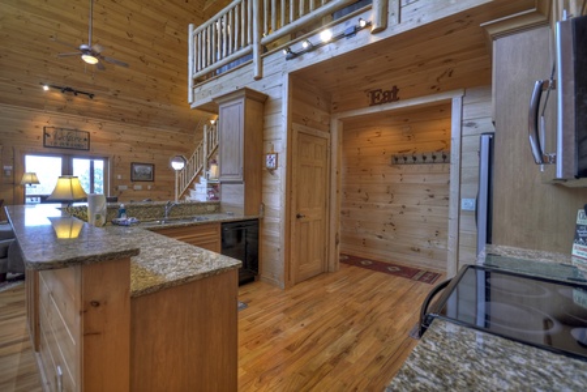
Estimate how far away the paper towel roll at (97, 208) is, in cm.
233.0
